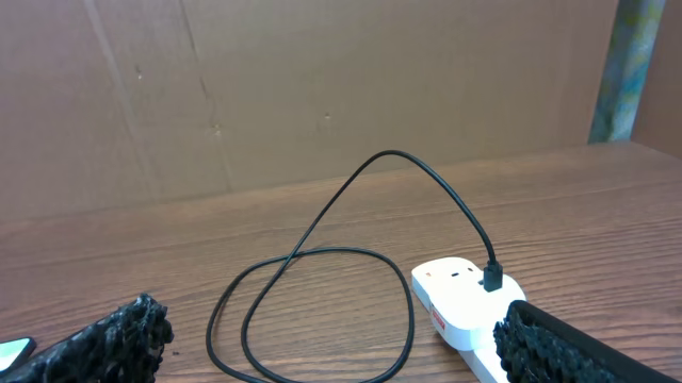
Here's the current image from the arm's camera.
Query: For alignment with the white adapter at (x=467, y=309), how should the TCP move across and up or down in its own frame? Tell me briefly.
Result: Go 97 mm to the right and 119 mm down.
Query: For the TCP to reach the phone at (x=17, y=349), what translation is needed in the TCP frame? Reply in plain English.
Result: Approximately 318 mm to the left, 214 mm down and 170 mm forward.
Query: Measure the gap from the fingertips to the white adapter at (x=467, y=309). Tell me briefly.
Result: Close to 200 mm.
